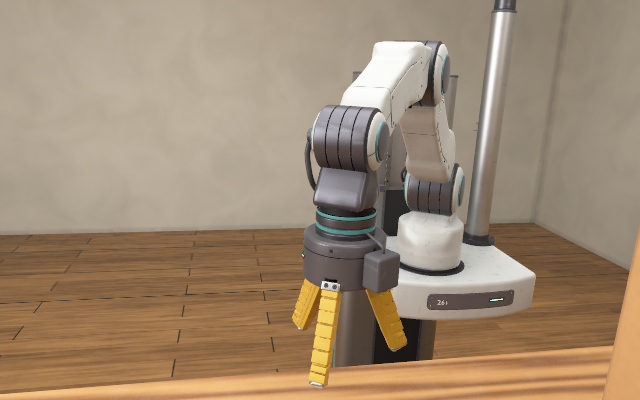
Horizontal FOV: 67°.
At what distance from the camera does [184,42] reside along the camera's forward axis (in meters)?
3.52

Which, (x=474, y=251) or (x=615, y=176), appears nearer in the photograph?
(x=474, y=251)

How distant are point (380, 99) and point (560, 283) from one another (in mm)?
3106

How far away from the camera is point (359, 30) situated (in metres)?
3.72

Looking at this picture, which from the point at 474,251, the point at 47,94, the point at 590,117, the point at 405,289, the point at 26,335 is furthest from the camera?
the point at 590,117

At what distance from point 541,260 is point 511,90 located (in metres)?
1.47

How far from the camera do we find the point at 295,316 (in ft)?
1.95

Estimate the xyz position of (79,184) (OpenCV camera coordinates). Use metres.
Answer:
(-1.799, -0.116, 3.634)

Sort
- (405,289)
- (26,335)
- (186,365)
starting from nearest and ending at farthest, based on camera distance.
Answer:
(405,289) → (186,365) → (26,335)

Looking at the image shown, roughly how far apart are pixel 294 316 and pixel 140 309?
2258 mm

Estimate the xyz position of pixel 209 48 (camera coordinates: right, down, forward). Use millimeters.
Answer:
(-809, -1109, 3557)

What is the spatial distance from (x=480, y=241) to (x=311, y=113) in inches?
111.13

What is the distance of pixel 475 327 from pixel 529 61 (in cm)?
253.4

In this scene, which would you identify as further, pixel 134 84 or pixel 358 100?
pixel 134 84

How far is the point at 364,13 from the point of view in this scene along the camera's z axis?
369.8cm

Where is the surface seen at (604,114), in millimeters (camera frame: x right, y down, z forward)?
(2112, -635, 3608)

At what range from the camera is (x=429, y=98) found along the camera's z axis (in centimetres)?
66.9

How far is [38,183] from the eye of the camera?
357.8 cm

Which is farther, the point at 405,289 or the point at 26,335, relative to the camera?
the point at 26,335

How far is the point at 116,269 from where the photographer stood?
3.10 meters

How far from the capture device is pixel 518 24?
394.7cm

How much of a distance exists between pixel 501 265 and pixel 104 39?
3.30m

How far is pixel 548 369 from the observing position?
2.965 ft
